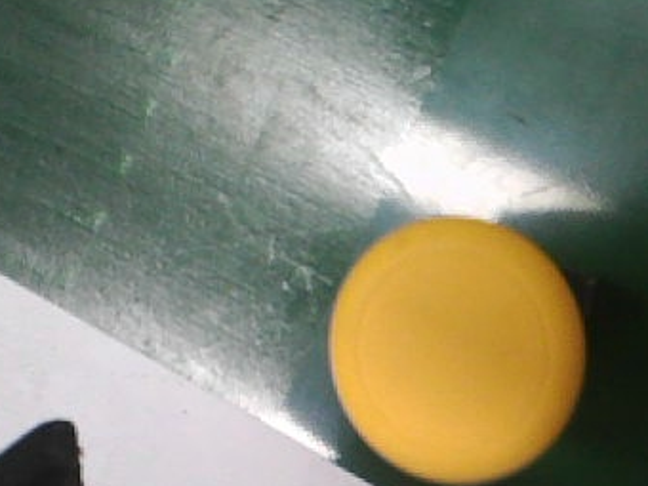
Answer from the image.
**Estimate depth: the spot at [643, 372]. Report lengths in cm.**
19.9

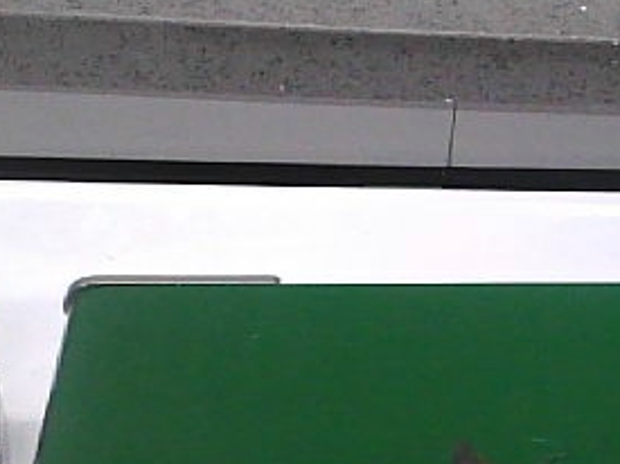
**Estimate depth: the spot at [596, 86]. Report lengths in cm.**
55.3

